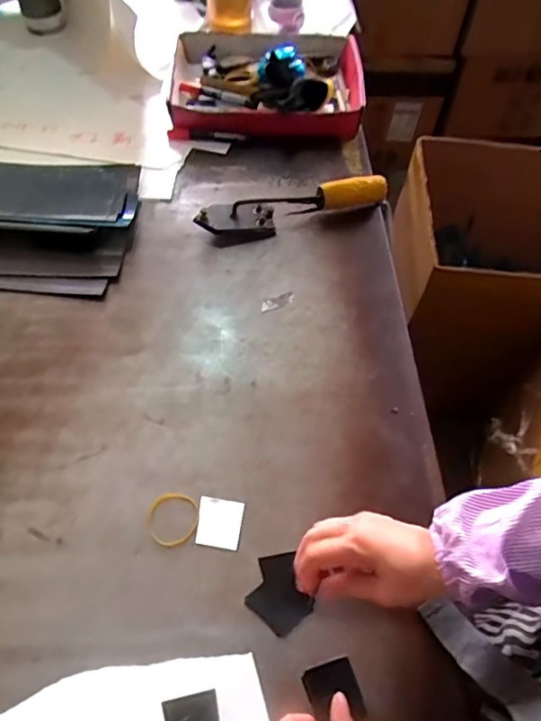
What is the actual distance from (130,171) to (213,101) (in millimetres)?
214

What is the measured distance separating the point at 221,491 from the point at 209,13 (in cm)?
82.9

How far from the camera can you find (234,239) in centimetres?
69.0

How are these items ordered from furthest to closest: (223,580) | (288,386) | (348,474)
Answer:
(288,386) → (348,474) → (223,580)

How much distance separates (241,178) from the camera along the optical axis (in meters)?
0.76

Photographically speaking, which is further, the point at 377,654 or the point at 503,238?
the point at 503,238

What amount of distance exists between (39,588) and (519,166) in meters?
1.29

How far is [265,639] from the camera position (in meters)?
0.44

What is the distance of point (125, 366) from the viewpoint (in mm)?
584

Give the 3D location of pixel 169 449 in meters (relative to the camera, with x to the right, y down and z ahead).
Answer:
(-0.107, 0.093, 0.536)

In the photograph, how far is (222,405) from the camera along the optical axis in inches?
22.21

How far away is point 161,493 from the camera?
0.51 metres

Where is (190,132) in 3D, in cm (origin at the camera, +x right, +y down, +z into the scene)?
(-12.3, -35.3, 78.8)

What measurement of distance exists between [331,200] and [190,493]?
43.9 centimetres

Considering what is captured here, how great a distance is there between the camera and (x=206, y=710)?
0.41 metres

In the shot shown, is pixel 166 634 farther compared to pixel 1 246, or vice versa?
pixel 1 246

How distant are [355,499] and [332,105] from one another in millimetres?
651

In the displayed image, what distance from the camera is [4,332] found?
0.61m

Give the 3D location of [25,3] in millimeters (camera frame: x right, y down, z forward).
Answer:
(-437, -637, 907)

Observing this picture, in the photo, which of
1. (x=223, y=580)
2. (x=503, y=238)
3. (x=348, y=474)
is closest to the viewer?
(x=223, y=580)

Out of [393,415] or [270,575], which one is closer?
[270,575]

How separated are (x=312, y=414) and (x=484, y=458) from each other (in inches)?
24.09

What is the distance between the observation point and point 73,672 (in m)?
0.43
